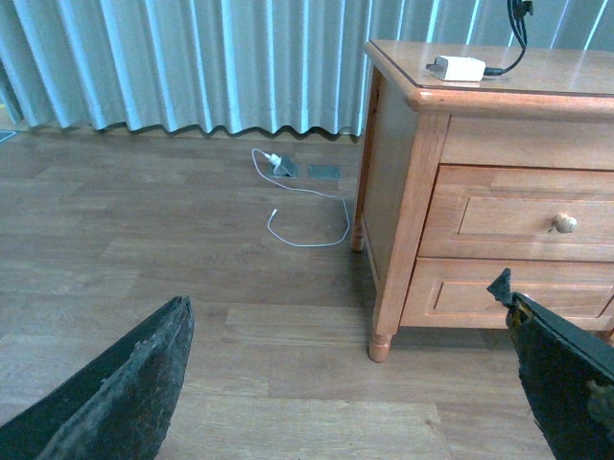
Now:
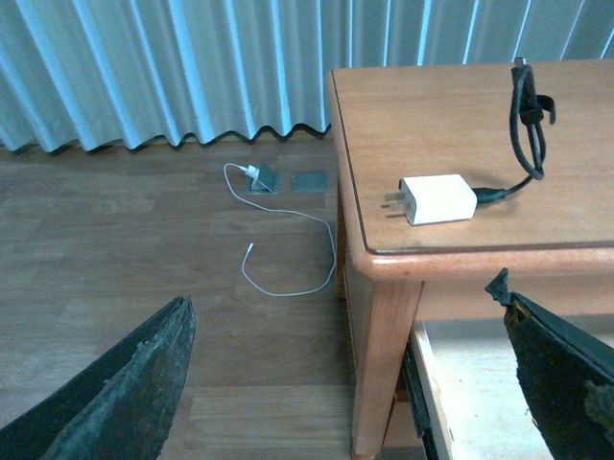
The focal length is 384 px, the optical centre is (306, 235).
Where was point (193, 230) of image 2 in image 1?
[222, 197]
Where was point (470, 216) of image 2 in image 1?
[479, 81]
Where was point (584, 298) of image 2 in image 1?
[555, 148]
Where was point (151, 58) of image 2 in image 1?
[195, 57]
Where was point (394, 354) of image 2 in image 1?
[423, 196]
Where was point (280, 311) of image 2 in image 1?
[302, 257]
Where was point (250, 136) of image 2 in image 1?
[273, 131]
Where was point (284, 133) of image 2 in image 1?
[302, 131]
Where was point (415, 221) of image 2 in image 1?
[445, 78]
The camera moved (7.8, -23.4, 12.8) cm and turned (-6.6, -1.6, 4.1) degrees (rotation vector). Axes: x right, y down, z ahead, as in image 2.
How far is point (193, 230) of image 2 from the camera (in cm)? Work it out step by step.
In image 1: (222, 197)
Lens distortion: small
Corrected for the turn = (222, 197) rotated by (6.6, 1.6, -4.1) degrees = (228, 158)
Parallax in y = 158 - 230 = -72 px
Pixels from centre = 158 - 235 = -77 px
Depth = (focal length * move down - pixels from centre * move ahead) / parallax = (384 * (-23.4) - (-77) * 12.8) / (-72) = (-8985.6 - (-985.6)) / (-72) = -8000 / (-72) = 111.1 cm
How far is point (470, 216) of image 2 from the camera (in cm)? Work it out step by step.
In image 1: (479, 81)
Lens distortion: small
Corrected for the turn = (479, 81) rotated by (6.6, 1.6, -4.1) degrees = (489, 11)
Parallax in y = 11 - 216 = -205 px
Pixels from centre = 11 - 235 = -224 px
Depth = (focal length * move down - pixels from centre * move ahead) / parallax = (384 * (-23.4) - (-224) * 12.8) / (-205) = (-8985.6 - (-2867.2)) / (-205) = -6118.4 / (-205) = 29.8 cm
